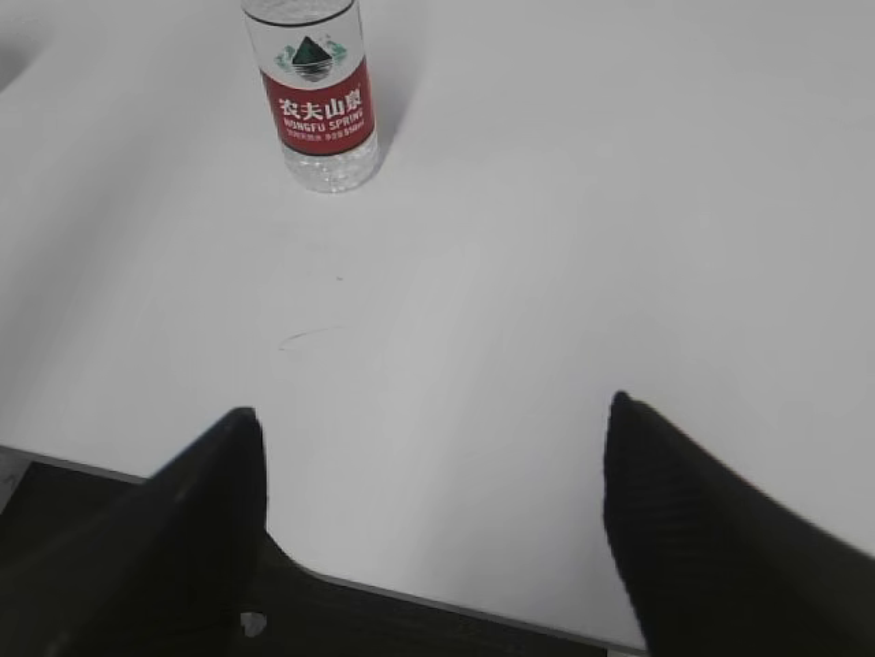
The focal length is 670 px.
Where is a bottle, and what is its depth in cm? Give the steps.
Position in the image: (317, 96)
Opposite edges: (268, 99), (371, 83)
Apparent span = √((371 − 268)² + (99 − 83)²) = 104 px
Real span ≈ 6.1 cm
Depth = focal length × real span ÷ apparent span = 670 × 6.1 ÷ 104 = 39.3 cm
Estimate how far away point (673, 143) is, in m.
0.473
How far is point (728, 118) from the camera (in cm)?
48.6
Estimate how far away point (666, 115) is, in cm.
48.9
